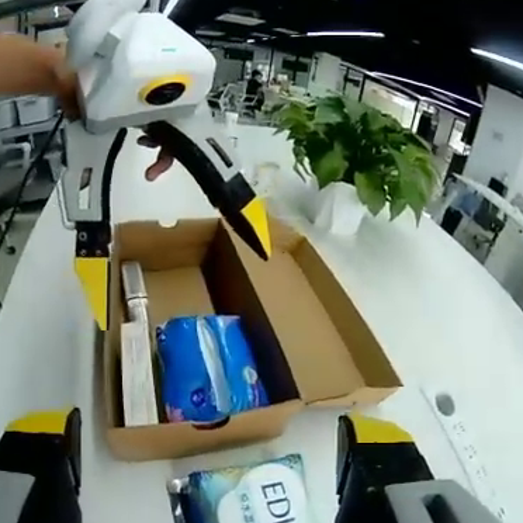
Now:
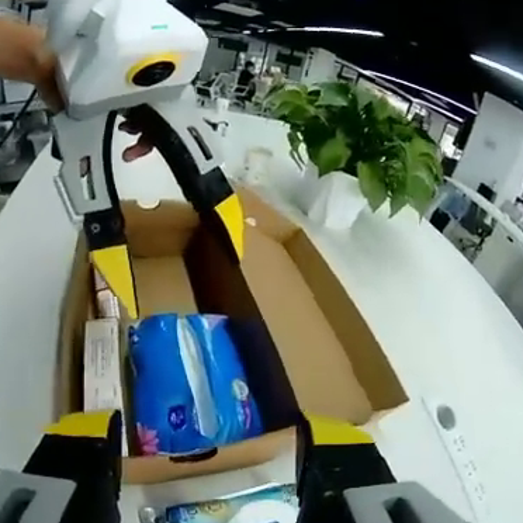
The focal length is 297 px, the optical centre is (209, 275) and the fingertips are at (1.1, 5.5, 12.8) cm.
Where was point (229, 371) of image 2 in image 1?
[241, 361]
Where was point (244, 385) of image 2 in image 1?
[254, 371]
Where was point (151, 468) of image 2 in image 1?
[177, 436]
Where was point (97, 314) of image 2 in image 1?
[128, 318]
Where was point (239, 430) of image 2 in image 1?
[249, 406]
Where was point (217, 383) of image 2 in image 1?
[230, 370]
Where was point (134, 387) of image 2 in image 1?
[162, 376]
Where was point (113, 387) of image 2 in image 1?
[146, 375]
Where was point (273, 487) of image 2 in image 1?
[280, 457]
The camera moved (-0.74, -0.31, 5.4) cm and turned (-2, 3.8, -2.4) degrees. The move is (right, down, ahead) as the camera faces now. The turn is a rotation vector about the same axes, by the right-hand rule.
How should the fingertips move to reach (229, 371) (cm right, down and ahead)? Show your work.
In image 1: (241, 361)
Lens distortion: small
Corrected for the turn = (241, 361) rotated by (2, -3.8, 2.4) degrees = (218, 350)
Parallax in y = 350 − 371 = -21 px
Pixels from centre = 350 − 275 = 75 px
Depth = (focal length × move down − pixels from centre × move ahead) / parallax = (297 × (-0.31) − 75 × 5.4) / (-21) = (-92.07 − 405) / (-21) = -497.07 / (-21) = 23.7 cm
Right of the camera ≈ 1.7 cm
Down from the camera ≈ 8.0 cm
From the fingertips = (right, down, depth) − fingertips = (1.7, 8.0, 23.7) − (1.1, 5.5, 12.8) = (0.6, 2.5, 10.9) cm
Would closing now pinch that exact spot? no
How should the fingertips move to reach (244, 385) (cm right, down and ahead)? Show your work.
In image 1: (254, 371)
Lens distortion: small
Corrected for the turn = (254, 371) rotated by (2, -3.8, 2.4) degrees = (230, 360)
Parallax in y = 360 − 385 = -25 px
Pixels from centre = 360 − 275 = 85 px
Depth = (focal length × move down − pixels from centre × move ahead) / parallax = (297 × (-0.31) − 85 × 5.4) / (-25) = (-92.07 − 459) / (-25) = -551.07 / (-25) = 22.0 cm
Right of the camera ≈ 2.8 cm
Down from the camera ≈ 8.6 cm
From the fingertips = (right, down, depth) − fingertips = (2.8, 8.6, 22.0) − (1.1, 5.5, 12.8) = (1.7, 3.1, 9.2) cm
Would closing now pinch that exact spot? no
